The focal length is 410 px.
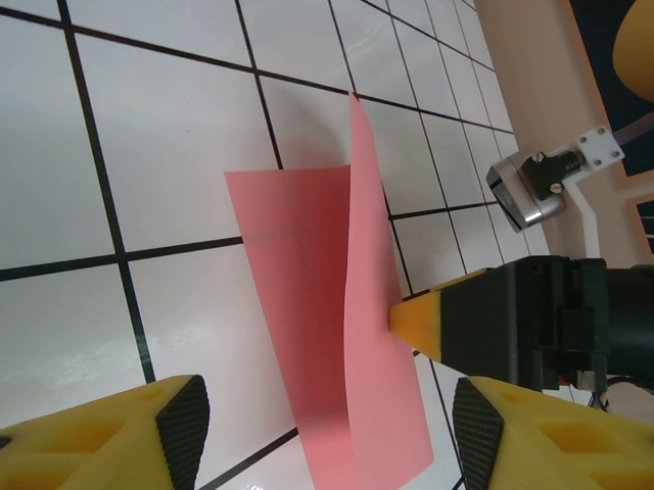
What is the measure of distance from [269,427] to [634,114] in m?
0.638

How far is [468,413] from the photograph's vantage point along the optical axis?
8.5cm

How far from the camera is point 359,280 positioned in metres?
0.198

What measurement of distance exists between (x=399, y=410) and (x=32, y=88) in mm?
227

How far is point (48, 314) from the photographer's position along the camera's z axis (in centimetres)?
14.0

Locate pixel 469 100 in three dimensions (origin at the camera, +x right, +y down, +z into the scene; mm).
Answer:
(179, -182, 498)

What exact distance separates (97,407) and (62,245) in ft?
0.316

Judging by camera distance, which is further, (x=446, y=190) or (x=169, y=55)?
(x=446, y=190)

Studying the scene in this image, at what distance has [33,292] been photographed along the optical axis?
5.44 inches

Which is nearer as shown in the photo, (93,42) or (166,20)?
(93,42)

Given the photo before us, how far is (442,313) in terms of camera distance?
7.76 inches

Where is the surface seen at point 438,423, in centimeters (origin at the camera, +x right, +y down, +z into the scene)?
(8.2, 12.7, 29.0)

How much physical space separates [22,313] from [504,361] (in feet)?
0.624

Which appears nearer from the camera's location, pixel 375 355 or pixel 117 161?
pixel 117 161

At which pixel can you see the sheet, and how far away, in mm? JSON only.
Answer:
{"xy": [307, 265], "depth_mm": 234}

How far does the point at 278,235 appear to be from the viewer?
224 millimetres

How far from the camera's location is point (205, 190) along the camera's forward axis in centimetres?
19.7

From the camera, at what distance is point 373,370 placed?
8.19 inches
